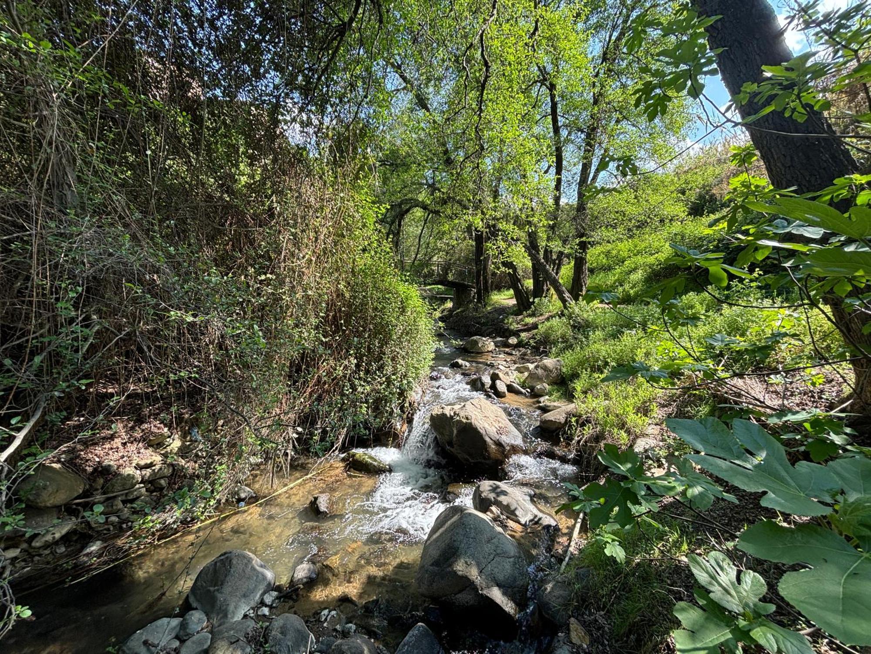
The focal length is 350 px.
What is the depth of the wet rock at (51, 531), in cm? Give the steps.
Edge pixels: (31, 548), (75, 519)
Actual size ≈ 40.3 cm
Apparent size = √((75 - 31)² + (548 - 519)²) = 53 px
Distance = focal length · actual size / apparent size = 350 · 40.3 / 53 = 266.1 cm
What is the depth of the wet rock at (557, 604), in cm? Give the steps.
Edge pixels: (559, 575), (559, 626)
Actual size ≈ 35.3 cm
Apparent size = 626 - 575 = 51 px
Distance = focal length · actual size / apparent size = 350 · 35.3 / 51 = 242.3 cm
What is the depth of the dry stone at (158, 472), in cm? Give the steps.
Edge pixels: (141, 475), (173, 468)
Actual size ≈ 29.5 cm
Apparent size = √((173 - 141)² + (475 - 468)²) = 33 px
Distance = focal length · actual size / apparent size = 350 · 29.5 / 33 = 312.9 cm
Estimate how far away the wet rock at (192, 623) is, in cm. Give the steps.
Edge pixels: (177, 635), (206, 617)
Actual size ≈ 24.6 cm
Apparent size = √((206 - 177)² + (635 - 617)²) = 34 px
Distance = focal length · actual size / apparent size = 350 · 24.6 / 34 = 253.2 cm
